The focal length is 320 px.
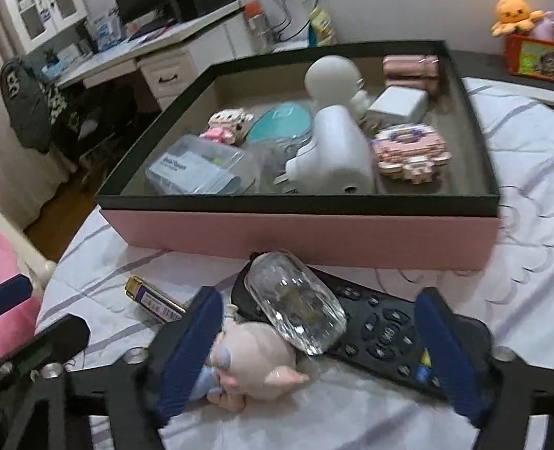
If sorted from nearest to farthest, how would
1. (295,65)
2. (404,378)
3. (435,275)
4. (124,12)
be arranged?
(404,378)
(435,275)
(295,65)
(124,12)

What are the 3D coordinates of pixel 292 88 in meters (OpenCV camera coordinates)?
(0.016, -0.157, 0.341)

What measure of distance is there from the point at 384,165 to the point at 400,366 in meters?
0.125

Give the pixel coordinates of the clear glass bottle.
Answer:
(295,305)

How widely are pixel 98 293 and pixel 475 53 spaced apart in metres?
1.361

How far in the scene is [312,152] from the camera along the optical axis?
0.646ft

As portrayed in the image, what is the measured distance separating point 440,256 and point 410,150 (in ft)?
0.249

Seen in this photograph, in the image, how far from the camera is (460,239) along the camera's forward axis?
141 mm

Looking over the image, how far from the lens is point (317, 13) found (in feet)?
3.515

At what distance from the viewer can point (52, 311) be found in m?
0.235

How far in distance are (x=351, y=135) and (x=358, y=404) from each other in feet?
0.503

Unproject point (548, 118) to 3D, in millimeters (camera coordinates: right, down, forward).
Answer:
(254, -100, 207)

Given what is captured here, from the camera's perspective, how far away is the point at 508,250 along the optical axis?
153 mm

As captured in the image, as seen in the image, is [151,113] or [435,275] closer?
[435,275]

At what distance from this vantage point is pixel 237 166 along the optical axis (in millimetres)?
240

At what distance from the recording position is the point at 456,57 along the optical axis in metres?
0.935

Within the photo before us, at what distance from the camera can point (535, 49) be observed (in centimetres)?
66.6
